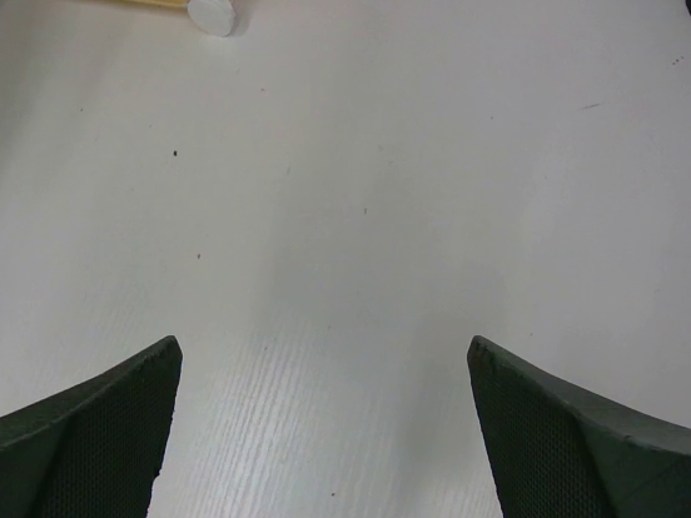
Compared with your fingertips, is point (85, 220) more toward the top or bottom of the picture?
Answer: top
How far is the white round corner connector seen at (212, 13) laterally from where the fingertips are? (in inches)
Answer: left 3.4 in
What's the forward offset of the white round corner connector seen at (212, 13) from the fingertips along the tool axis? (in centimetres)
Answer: 31.9 cm
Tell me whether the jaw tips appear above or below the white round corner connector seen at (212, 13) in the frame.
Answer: below
